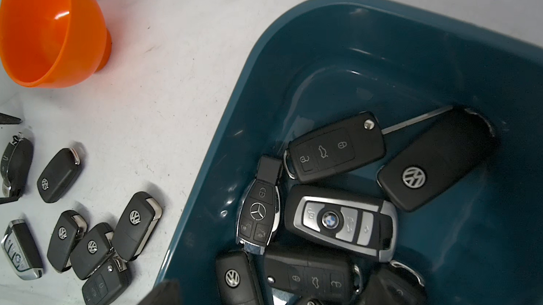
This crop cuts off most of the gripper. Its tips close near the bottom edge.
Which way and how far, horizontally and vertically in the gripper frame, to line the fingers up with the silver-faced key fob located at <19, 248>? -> left: 31.4 centimetres and down: 14.7 centimetres
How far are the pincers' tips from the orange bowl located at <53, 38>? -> 34.0 centimetres
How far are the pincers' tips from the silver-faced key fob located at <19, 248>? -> 38.1 centimetres
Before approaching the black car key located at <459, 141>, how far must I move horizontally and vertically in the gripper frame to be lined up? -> right: 11.2 centimetres and up: 2.9 centimetres
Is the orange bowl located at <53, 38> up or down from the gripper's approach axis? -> up
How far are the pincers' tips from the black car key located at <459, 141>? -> 13.6 centimetres
